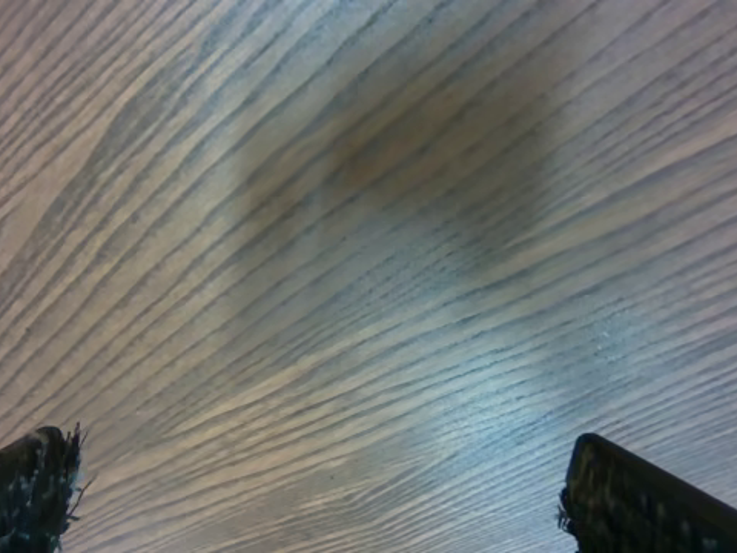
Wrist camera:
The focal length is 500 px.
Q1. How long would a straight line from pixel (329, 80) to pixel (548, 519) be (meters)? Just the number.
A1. 0.214

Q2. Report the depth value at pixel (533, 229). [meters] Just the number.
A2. 0.182

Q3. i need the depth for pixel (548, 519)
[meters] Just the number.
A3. 0.236

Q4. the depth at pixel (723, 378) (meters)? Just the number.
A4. 0.200

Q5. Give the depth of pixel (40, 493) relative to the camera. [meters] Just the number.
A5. 0.077

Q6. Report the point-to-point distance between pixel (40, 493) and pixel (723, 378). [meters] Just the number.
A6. 0.225

